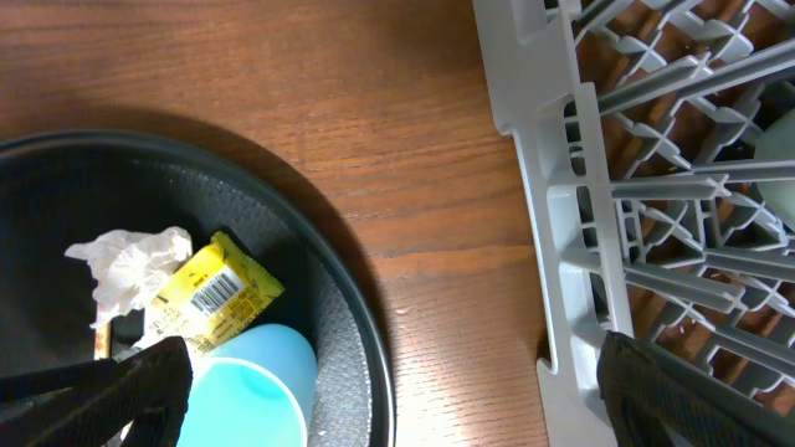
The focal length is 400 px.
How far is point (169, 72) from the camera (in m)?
0.260
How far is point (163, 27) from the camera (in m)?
0.259
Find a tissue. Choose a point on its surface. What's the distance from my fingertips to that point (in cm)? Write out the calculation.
Where the fingertips would meet: pixel (392, 369), depth ≈ 9.5 cm
Tissue: pixel (133, 260), depth ≈ 22.6 cm
Forward = object depth - fingertip depth = 22.6 - 9.5 = 13.1 cm
Right of the fingertips ≈ -14.7 cm
Down from the fingertips ≈ -1.3 cm
Distance = sqrt(forward^2 + right^2 + down^2) = sqrt(13.1^2 + (-14.7)^2 + (-1.3)^2) = 19.7 cm
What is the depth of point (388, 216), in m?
0.268
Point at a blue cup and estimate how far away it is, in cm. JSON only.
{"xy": [252, 391], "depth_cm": 26.3}
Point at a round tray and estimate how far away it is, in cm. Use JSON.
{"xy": [95, 181], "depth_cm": 26.0}
